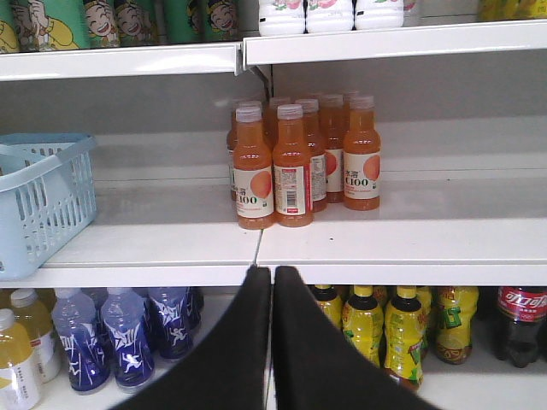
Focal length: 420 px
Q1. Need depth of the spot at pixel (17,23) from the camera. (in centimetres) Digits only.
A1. 56.9

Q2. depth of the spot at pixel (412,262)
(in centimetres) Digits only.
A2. 57.7

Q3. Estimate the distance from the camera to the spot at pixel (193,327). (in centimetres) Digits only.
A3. 90.0

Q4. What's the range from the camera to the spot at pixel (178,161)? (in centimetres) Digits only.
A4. 91.9

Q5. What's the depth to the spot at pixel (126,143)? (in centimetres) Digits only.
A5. 92.1

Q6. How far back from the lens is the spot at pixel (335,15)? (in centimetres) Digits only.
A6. 55.3

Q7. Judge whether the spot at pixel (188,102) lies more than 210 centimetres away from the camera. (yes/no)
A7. No

